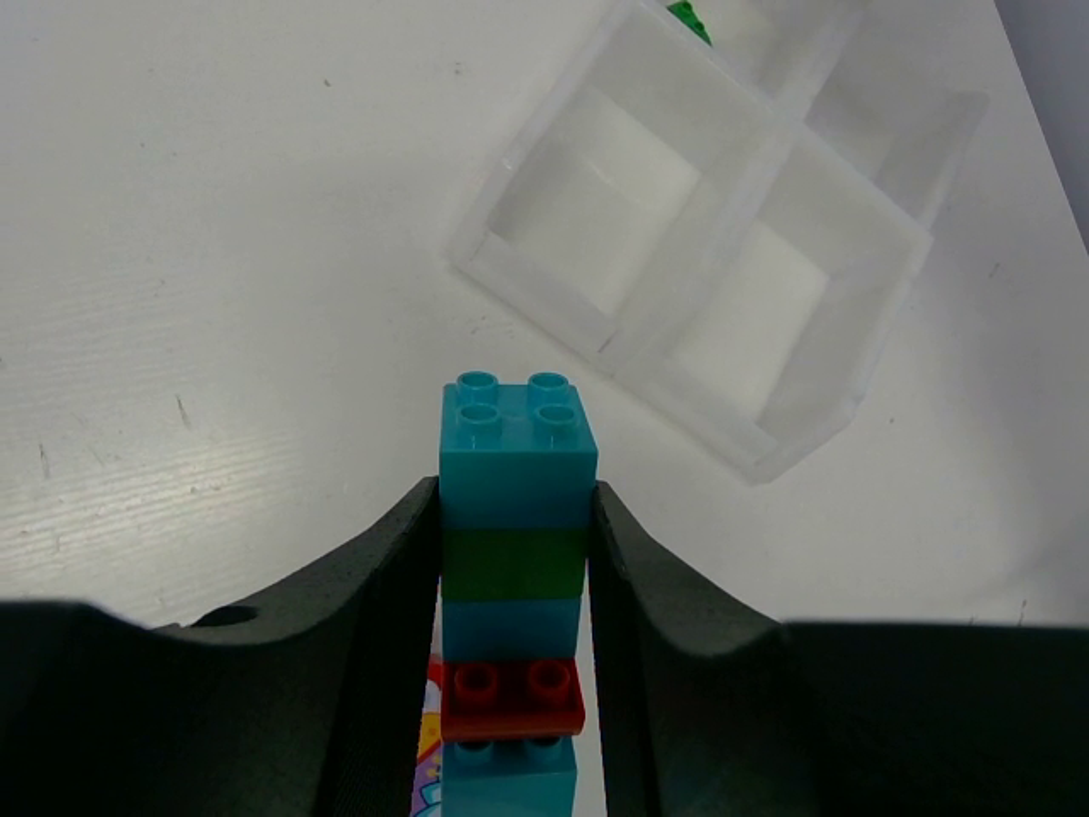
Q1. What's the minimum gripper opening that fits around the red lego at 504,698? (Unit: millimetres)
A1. 15

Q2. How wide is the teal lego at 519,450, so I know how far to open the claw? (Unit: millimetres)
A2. 30

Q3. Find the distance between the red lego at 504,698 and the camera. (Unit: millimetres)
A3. 145

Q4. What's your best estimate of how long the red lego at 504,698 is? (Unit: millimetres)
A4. 30

